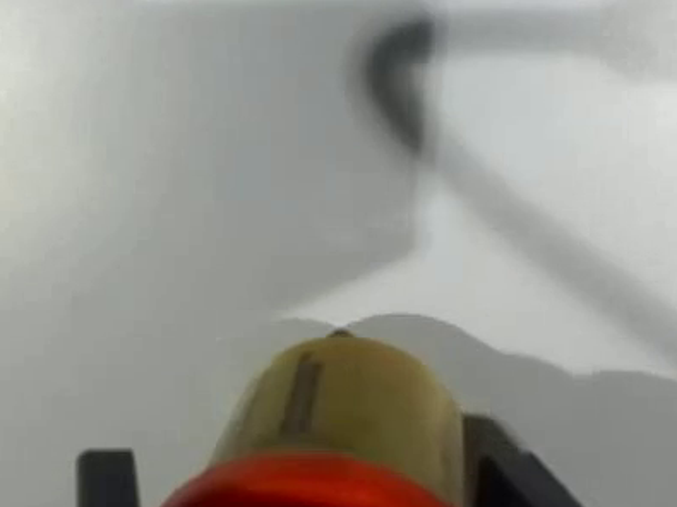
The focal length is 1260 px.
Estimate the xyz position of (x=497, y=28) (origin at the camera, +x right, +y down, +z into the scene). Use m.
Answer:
(0.025, -0.037, 0.224)

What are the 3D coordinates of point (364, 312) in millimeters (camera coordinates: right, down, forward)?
(4, 11, 230)

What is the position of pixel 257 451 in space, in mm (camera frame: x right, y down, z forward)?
(-10, 25, 158)

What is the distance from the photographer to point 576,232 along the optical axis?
0.228 m

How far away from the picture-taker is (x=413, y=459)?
162mm

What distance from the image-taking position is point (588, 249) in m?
0.228

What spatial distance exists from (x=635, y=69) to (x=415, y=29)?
3.6 cm

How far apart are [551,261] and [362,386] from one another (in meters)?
0.058

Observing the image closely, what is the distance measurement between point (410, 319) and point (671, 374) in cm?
4.4

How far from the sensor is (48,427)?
235 millimetres

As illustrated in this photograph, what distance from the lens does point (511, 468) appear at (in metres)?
0.163

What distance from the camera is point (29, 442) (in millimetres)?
235

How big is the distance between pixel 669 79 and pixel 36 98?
107mm

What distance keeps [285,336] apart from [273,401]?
5.1 centimetres

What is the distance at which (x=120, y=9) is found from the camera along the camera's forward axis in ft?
0.739

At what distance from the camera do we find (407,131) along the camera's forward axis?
0.742 ft

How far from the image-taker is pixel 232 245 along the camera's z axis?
22.9 centimetres
